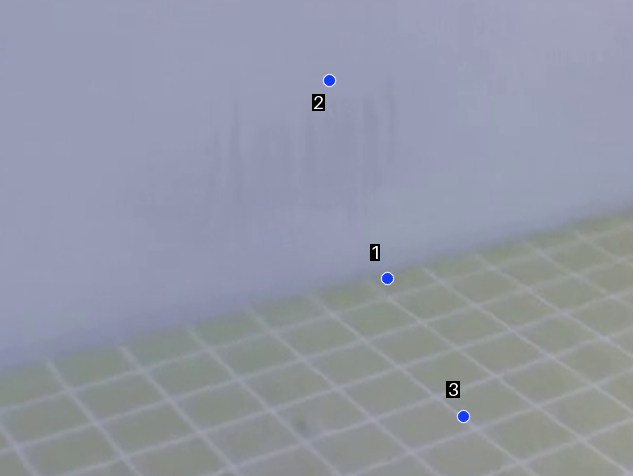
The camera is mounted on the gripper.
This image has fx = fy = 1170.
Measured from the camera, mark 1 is 88.3 centimetres away.
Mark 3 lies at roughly 71.9 centimetres from the camera.
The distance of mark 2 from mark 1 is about 16.8 centimetres.
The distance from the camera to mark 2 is 79.4 centimetres.
